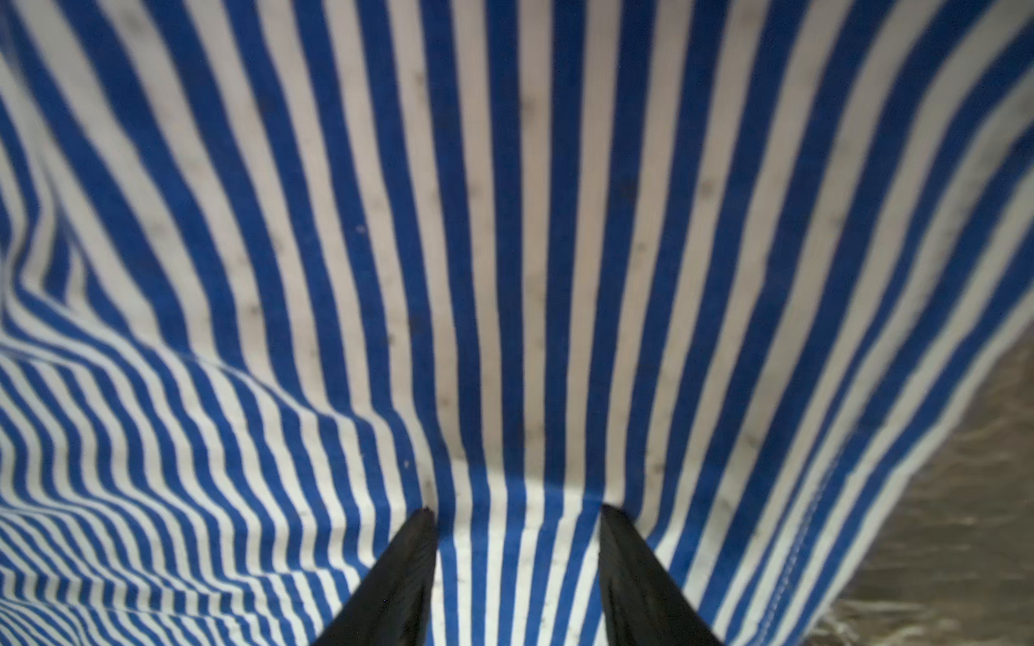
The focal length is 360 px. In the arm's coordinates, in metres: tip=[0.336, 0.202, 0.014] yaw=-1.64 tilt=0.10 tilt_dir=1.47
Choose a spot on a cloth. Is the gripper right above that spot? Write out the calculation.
Cloth: pixel (504, 263)
Spot straight below the gripper: (518, 525)
Error right in the picture ~ -0.004 m
Error up in the picture ~ 0.066 m
Picture right, in the arm's axes = (cos(yaw), sin(yaw)) = (cos(-1.64), sin(-1.64)) = (-0.069, -0.998)
Picture up, in the arm's axes = (-sin(yaw), cos(yaw)) = (0.998, -0.069)
Move = error right * picture right + error up * picture up = -0.004 * (-0.069, -0.998) + 0.066 * (0.998, -0.069) = (0.066, -0.001) m
Goal = tip + move = (0.336, 0.202) + (0.066, -0.001) = (0.402, 0.201) m
Length of the move = sqrt(0.066**2 + (-0.001)**2) = 0.066 m
Lined up (within 0.02 m)? 0.066 >= 0.02, so no
